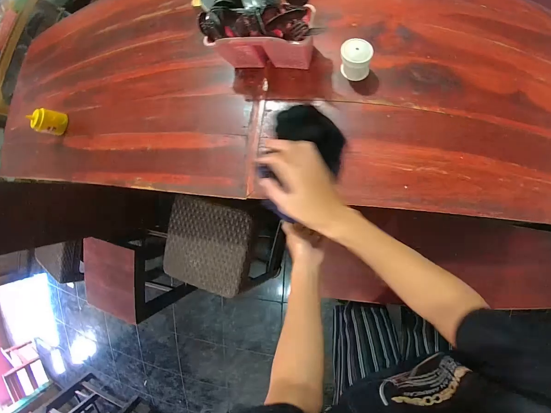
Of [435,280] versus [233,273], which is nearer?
[435,280]

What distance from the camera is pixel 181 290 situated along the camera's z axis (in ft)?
3.68

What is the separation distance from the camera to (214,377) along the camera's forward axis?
141.5cm

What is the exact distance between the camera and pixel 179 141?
0.54 meters

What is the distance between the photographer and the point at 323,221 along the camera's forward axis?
1.237 ft

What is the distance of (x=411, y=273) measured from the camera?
1.113 ft

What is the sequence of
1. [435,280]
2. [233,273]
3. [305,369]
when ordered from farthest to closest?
[233,273]
[305,369]
[435,280]

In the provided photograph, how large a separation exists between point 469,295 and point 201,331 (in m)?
1.42

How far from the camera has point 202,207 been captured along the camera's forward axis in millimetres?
834

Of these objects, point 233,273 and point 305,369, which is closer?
point 305,369

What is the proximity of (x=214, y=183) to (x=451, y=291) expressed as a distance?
0.43 meters

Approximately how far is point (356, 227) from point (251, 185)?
20.8 cm

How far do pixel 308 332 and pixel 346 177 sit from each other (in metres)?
0.26

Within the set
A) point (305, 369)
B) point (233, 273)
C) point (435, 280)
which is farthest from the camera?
point (233, 273)

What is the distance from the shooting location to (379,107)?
448 mm

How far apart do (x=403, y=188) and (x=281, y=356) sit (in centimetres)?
33.6

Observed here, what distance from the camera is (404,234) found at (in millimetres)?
741

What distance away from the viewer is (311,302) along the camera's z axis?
43.2 centimetres

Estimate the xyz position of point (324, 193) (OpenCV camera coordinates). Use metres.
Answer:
(0.067, -0.018, 0.386)

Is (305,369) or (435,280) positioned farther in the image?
(305,369)

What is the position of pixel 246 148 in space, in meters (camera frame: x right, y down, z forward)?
(-0.054, -0.104, 0.506)

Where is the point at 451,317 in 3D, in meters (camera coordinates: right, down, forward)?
(0.215, 0.139, 0.283)

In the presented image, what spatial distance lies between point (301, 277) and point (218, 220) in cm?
43.6
